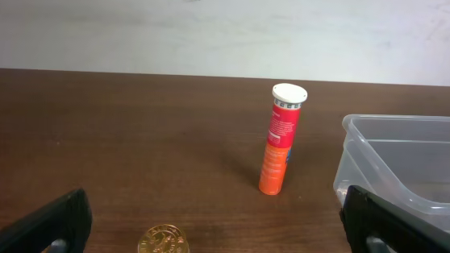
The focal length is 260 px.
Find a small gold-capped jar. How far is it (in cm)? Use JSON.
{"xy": [164, 240], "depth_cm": 25.9}
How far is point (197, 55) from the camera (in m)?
0.605
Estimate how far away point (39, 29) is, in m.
0.571
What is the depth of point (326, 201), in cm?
31.5
